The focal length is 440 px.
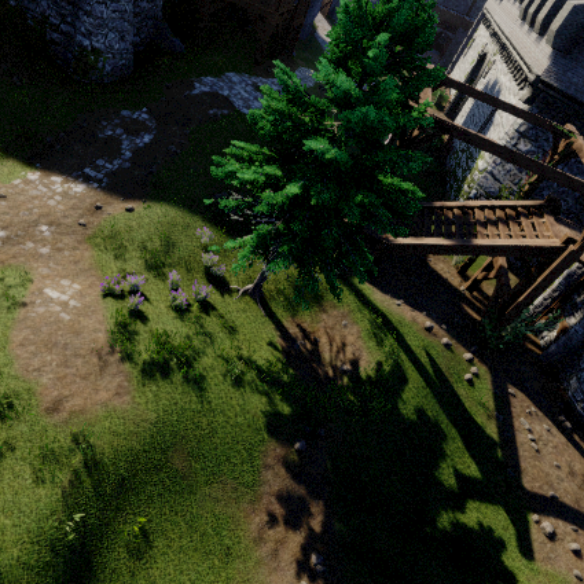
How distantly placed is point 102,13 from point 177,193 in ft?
30.4

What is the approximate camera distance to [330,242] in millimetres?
9703

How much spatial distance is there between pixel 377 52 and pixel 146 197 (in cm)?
1101

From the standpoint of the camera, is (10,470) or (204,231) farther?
(204,231)

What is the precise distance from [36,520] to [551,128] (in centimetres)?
2021

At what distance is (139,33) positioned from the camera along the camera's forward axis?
20234 millimetres

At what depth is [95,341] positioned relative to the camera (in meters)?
11.7

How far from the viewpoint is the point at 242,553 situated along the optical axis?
10.7 metres

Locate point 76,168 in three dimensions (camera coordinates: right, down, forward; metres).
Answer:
(-8.57, -4.92, 16.36)

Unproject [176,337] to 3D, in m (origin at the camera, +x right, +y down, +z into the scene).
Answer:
(-3.35, 1.23, 12.66)

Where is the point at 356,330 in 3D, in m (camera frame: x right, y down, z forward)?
(2.11, 1.19, 15.33)

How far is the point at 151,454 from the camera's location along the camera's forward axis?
1065cm

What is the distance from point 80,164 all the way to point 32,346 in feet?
28.7

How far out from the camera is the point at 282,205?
10.0 metres

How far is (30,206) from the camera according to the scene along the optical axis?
14705 millimetres

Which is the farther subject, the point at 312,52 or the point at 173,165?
the point at 312,52

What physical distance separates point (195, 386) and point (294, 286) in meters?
5.41

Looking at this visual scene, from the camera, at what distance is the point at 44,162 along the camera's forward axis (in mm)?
16254

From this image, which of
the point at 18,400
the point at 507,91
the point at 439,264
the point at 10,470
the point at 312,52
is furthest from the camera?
the point at 312,52

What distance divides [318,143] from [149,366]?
7.15m

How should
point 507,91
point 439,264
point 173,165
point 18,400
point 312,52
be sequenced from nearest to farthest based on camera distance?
point 18,400 → point 173,165 → point 439,264 → point 507,91 → point 312,52

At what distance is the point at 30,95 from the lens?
17.4 meters
